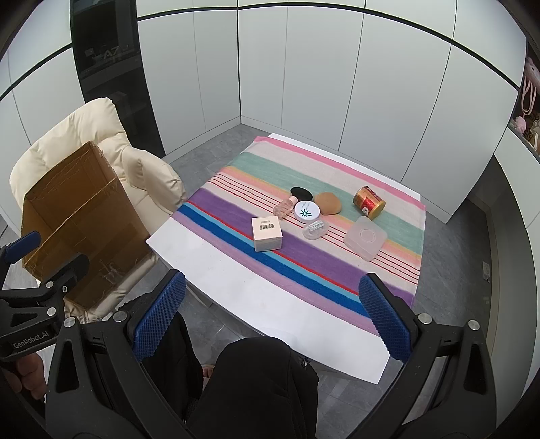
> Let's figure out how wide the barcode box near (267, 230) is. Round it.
Close to 0.05m.
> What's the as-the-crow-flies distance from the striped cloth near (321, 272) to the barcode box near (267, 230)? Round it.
Around 0.13m.
